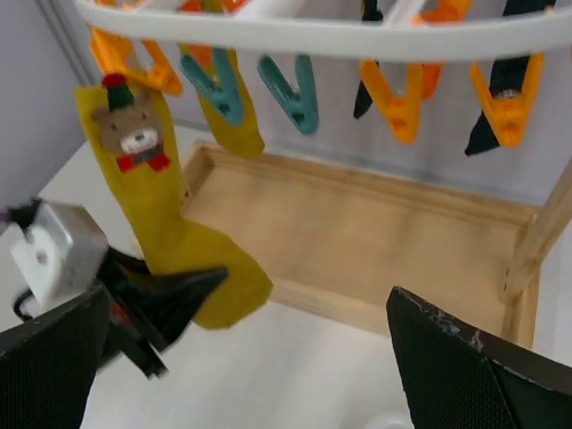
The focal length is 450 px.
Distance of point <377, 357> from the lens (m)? about 0.592 metres
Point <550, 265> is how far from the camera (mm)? about 654 millimetres
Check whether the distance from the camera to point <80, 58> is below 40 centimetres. nope
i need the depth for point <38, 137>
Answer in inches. about 35.5 inches
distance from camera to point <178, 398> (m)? about 0.579 metres
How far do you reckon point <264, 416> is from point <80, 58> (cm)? about 79.9 centimetres
